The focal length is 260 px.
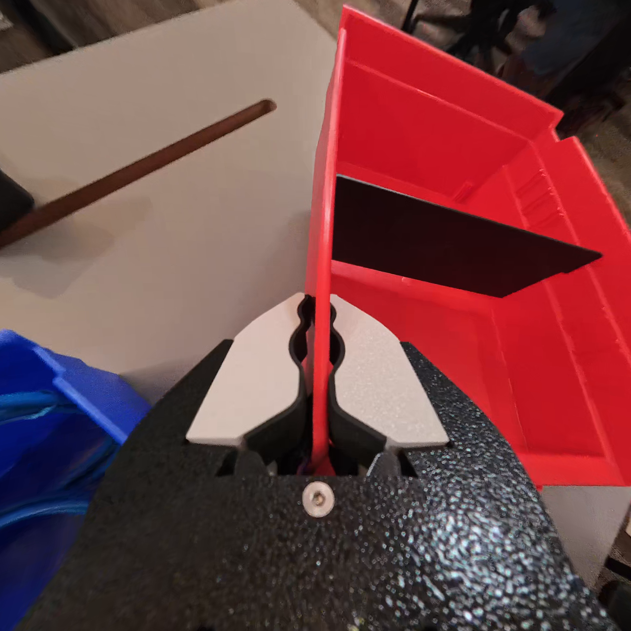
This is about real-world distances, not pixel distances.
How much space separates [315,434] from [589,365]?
0.206 m

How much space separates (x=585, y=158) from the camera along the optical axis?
0.209m

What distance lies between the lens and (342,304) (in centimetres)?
11.5

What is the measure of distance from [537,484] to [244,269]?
0.265 m

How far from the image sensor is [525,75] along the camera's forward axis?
1237 millimetres

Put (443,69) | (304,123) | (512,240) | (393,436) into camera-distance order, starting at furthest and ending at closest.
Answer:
(304,123)
(443,69)
(512,240)
(393,436)

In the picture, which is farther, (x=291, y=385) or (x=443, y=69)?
(x=443, y=69)

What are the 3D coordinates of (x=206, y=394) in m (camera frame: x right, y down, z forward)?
(-0.030, 0.022, 0.074)

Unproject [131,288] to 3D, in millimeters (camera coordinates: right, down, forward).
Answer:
(-167, -25, 241)

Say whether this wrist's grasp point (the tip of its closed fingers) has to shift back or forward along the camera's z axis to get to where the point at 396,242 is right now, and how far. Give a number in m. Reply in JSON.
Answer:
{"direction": "forward", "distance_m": 0.046}

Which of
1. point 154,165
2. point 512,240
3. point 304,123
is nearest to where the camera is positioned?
point 512,240

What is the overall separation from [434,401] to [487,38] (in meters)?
2.134

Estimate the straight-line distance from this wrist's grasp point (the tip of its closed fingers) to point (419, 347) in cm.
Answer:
11.4

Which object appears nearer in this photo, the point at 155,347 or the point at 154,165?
the point at 155,347

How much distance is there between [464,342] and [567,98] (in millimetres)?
1504

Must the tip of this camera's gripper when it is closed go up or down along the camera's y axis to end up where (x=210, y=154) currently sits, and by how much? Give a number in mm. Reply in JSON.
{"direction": "up", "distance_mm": 168}

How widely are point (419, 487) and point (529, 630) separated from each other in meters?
0.020

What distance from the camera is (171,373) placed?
0.228 metres

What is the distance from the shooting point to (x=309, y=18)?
1.244 ft

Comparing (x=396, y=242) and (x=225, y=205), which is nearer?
(x=396, y=242)

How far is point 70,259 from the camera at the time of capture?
0.238 metres

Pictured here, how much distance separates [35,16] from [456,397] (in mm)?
2020

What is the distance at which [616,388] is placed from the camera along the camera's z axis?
16.6 cm

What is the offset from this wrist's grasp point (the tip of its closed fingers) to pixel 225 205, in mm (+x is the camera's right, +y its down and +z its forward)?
(-95, -107, 135)

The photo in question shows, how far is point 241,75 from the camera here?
329 mm

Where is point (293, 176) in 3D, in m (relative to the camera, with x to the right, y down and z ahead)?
(-0.025, -0.160, 0.304)

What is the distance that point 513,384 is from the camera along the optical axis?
0.222 metres
